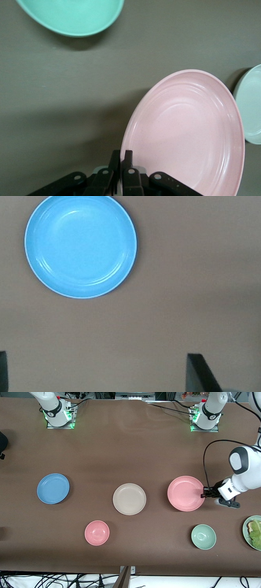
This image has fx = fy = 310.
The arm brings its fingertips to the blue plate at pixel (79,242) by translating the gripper 6 centimeters left, 3 centimeters up and 40 centimeters forward.
